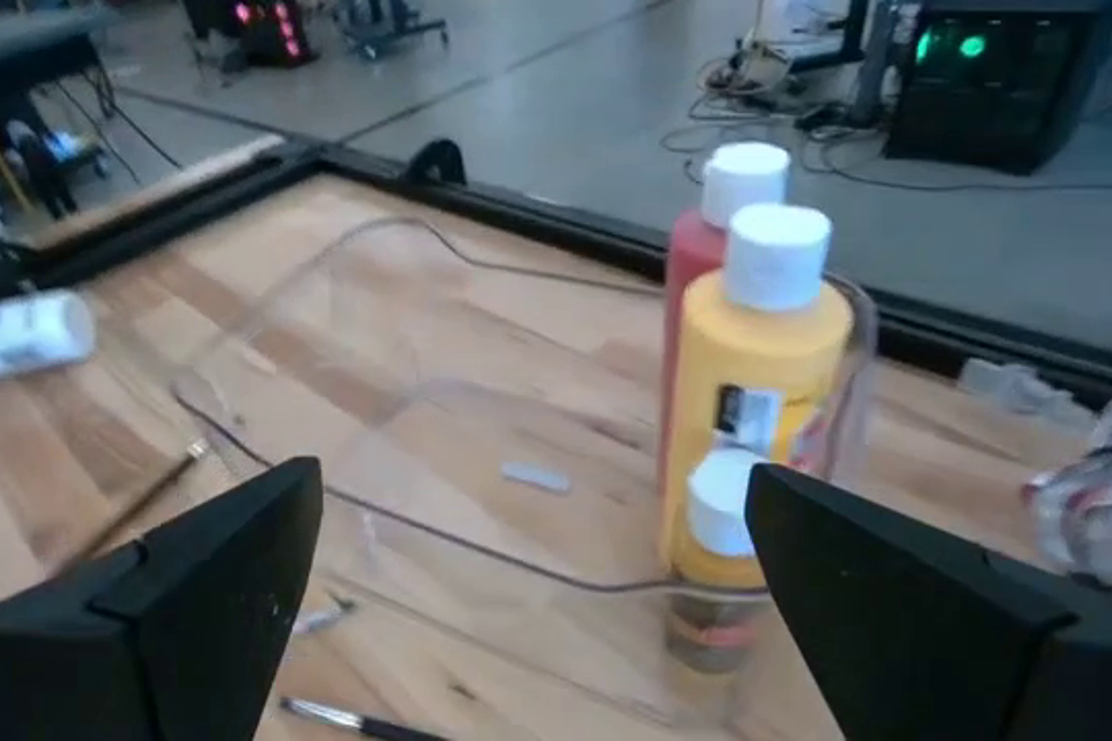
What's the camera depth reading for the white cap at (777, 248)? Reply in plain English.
About 0.184 metres from the camera.
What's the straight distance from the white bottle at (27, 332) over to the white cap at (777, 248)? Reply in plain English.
Best guess: 0.489 metres.
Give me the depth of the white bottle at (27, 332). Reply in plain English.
0.469 metres.
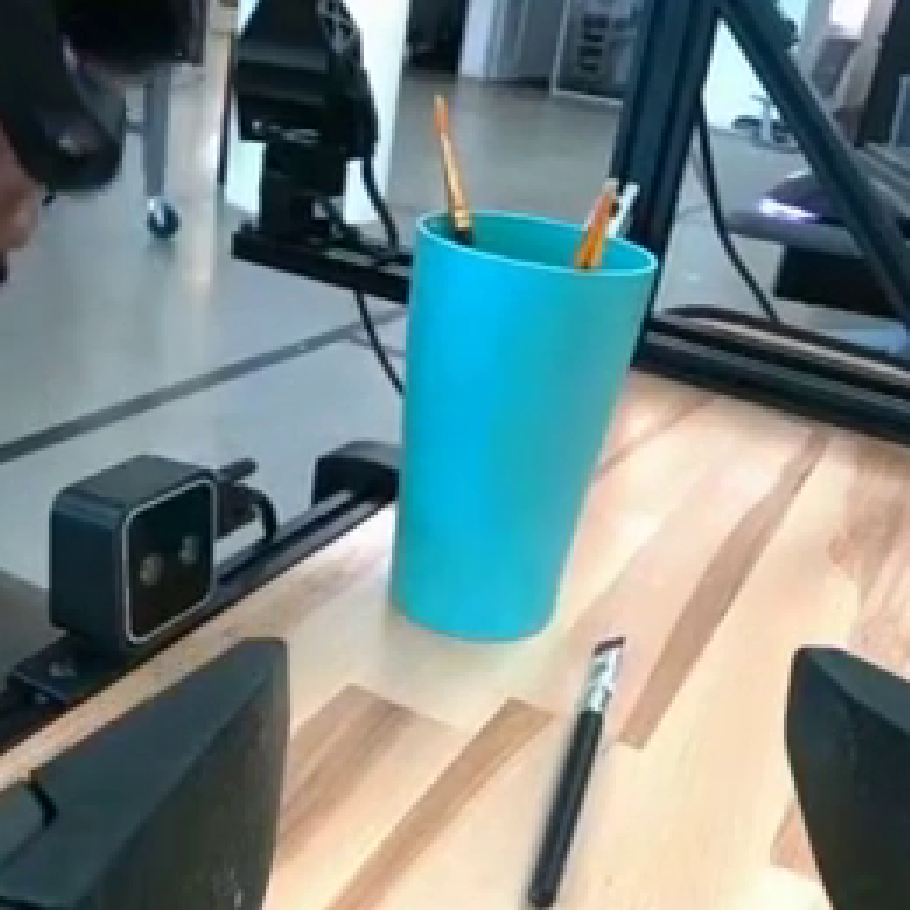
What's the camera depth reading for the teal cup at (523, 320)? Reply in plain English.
About 0.332 metres from the camera.
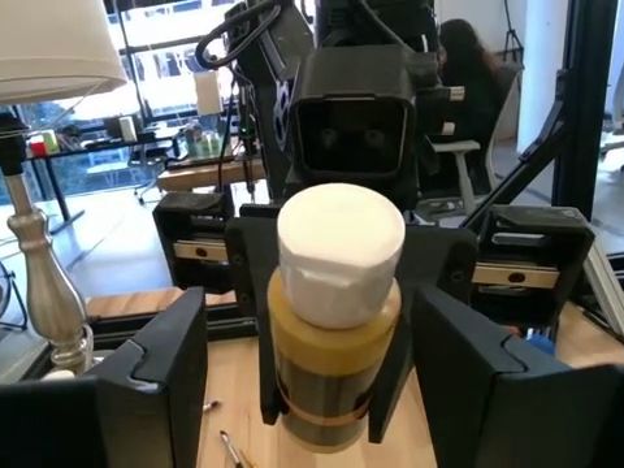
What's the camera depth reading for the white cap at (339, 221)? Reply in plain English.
About 0.088 metres from the camera.
